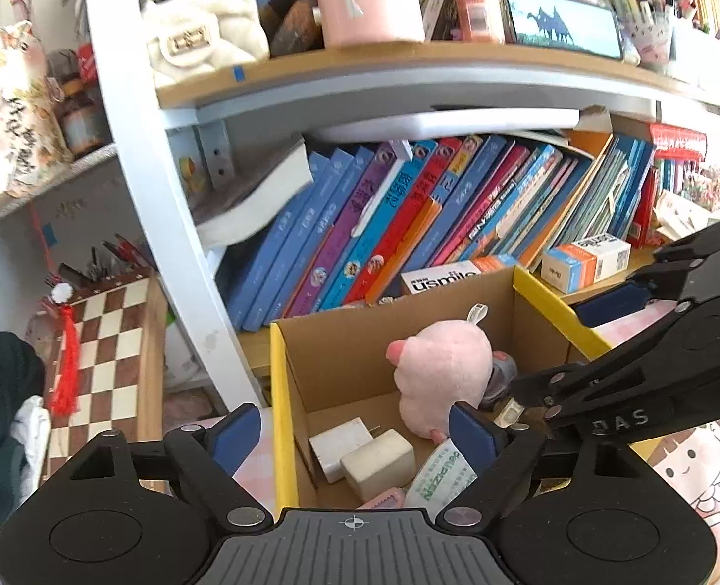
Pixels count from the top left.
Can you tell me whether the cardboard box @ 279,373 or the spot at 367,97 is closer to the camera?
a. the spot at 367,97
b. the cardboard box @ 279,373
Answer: b.
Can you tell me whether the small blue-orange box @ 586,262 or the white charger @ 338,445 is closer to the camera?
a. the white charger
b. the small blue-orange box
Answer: a.
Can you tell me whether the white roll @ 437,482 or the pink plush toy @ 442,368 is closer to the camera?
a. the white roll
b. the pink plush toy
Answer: a.
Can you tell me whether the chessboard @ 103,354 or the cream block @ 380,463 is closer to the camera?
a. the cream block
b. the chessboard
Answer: a.
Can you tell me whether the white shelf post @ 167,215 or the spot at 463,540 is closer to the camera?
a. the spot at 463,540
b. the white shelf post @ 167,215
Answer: a.
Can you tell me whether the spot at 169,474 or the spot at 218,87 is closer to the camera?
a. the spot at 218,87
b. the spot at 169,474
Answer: b.
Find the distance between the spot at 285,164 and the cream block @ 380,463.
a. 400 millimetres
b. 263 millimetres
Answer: b.
